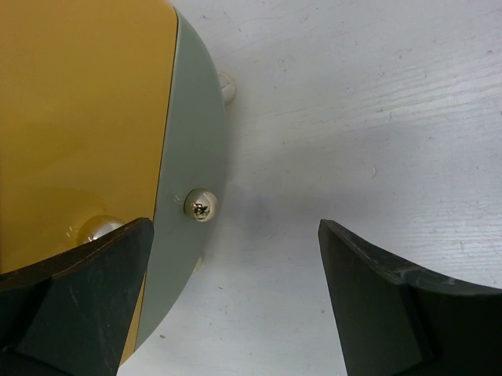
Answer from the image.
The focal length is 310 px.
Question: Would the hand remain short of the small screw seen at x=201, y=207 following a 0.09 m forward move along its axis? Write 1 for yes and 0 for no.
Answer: 0

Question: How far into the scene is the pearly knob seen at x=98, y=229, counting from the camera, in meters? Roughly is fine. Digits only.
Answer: 0.14

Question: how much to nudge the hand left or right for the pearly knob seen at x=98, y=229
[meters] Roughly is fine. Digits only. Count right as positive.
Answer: -0.06

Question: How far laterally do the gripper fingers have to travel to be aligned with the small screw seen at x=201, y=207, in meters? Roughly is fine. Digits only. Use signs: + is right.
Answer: -0.02

